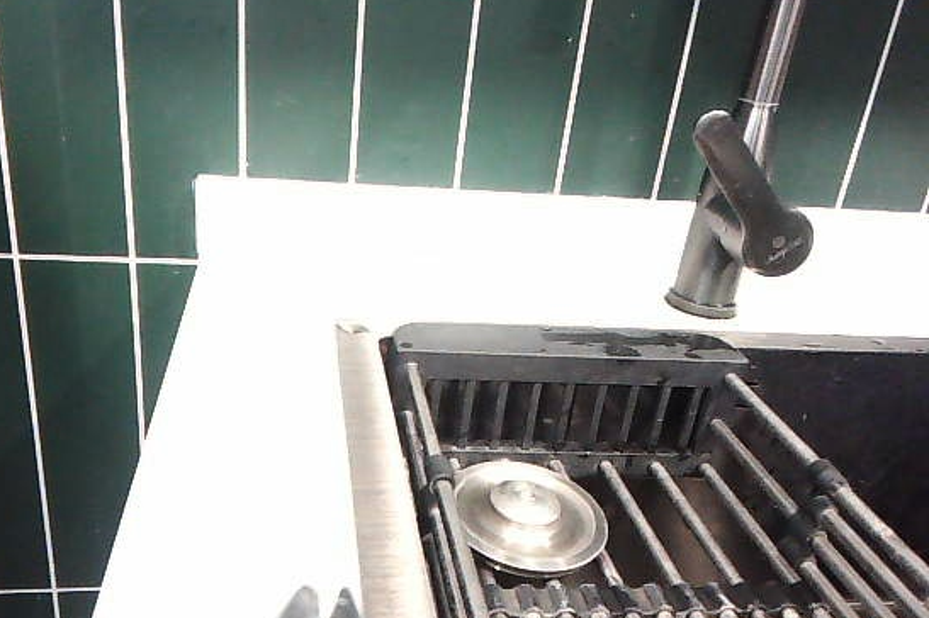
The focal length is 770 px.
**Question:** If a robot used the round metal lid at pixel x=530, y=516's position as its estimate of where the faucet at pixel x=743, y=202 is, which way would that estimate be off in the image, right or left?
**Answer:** left

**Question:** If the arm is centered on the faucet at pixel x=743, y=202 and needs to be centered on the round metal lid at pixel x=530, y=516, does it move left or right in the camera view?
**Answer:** left

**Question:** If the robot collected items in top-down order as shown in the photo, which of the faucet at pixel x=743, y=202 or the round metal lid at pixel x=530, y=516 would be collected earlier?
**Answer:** the faucet

